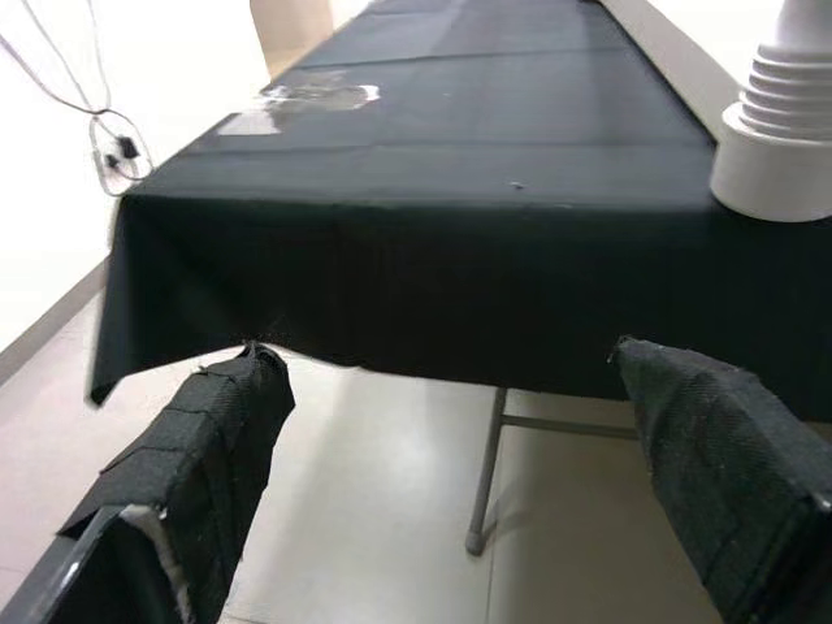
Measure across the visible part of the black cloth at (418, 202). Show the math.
Actual size ~ 35.5 cm
Endpoints: (127, 195), (728, 210)
Size in pixels = sqrt((728 - 127)**2 + (210 - 195)**2) = 601 px
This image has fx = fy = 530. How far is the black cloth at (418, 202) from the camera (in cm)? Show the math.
Depth = focal length * actual size / size in pixels = 530 * 35.5 / 601 = 31.3 cm
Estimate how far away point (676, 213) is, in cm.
25.9
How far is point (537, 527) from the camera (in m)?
0.85
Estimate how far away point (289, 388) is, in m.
0.10
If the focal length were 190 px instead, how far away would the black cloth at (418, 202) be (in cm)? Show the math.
Depth = focal length * actual size / size in pixels = 190 * 35.5 / 601 = 11.2 cm
